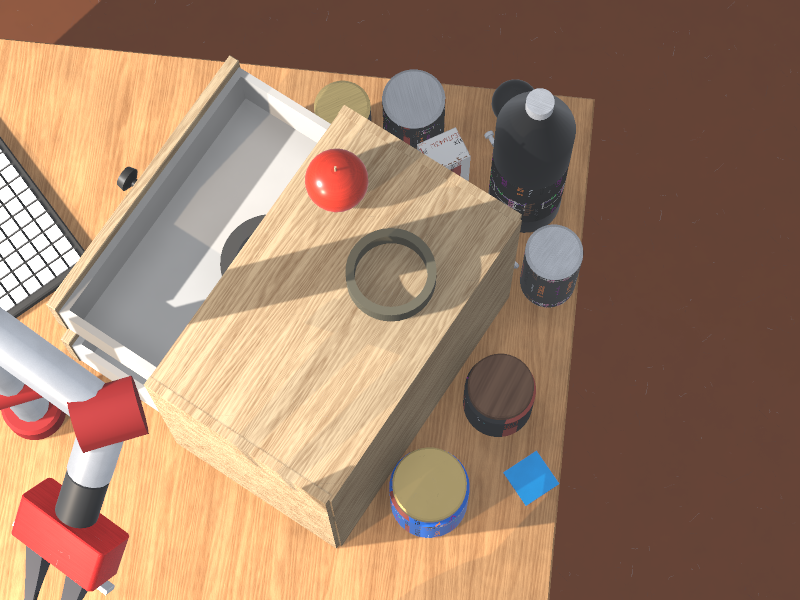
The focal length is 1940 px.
What's the length of the vector from point (x=375, y=73) to the can seen at (x=551, y=265)? In feet, please.
Approximately 4 feet.
I want to know how far point (x=463, y=363) is from the camera. In feet, please.
Approximately 7 feet.
Find out if the jar seen at (x=429, y=492) is farther than 3 feet from the camera
Write 1 for yes and 0 for no.
1
What distance separates point (x=545, y=198) from the camera? In feet, please.
Approximately 7 feet.
